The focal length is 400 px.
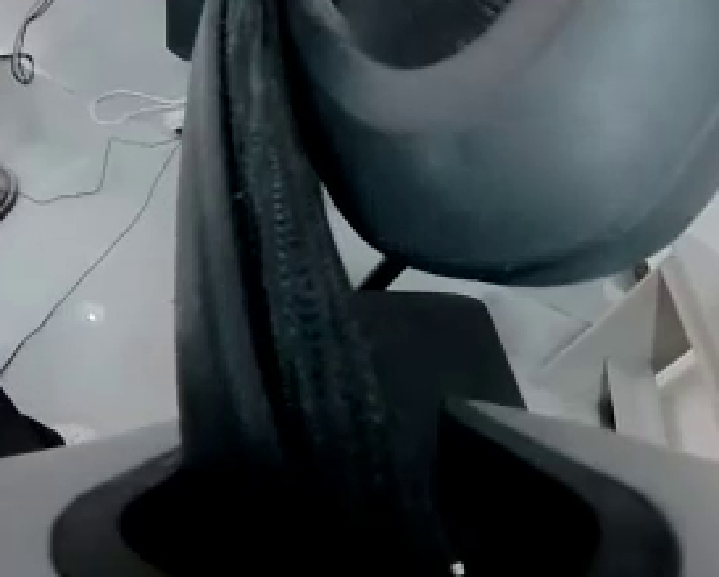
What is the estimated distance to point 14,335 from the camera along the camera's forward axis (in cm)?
91.5

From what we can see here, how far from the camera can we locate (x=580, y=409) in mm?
1278

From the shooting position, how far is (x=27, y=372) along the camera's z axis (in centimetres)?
88.9

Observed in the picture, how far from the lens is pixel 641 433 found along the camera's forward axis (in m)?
1.017
